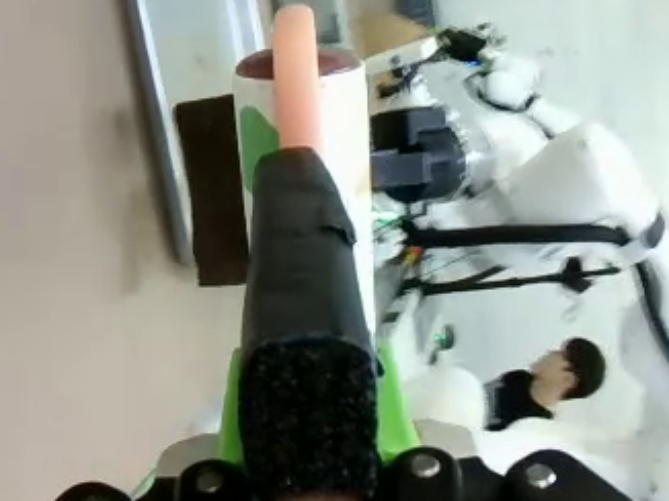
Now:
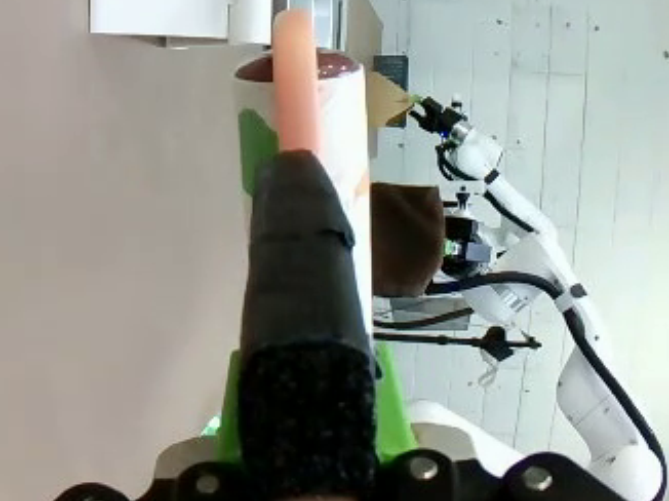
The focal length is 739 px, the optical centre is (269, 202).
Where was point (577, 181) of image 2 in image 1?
[641, 80]
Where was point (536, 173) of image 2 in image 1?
[596, 80]
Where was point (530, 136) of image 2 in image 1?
[584, 42]
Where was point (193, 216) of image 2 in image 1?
[8, 289]
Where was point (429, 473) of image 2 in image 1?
on the gripper
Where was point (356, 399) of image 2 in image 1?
on the gripper
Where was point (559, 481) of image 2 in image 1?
on the gripper
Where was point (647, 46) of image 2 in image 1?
out of view
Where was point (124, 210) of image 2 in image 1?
out of view
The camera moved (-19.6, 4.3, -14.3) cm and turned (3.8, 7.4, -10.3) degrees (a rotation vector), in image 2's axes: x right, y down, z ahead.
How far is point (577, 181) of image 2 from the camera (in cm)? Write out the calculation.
Match in image 1: (641, 80)
Lens distortion: too large to triangulate
Depth ≈ 422.0 cm
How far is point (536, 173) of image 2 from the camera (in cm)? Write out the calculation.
Match in image 1: (596, 80)
Lens distortion: too large to triangulate
Depth ≈ 429.2 cm
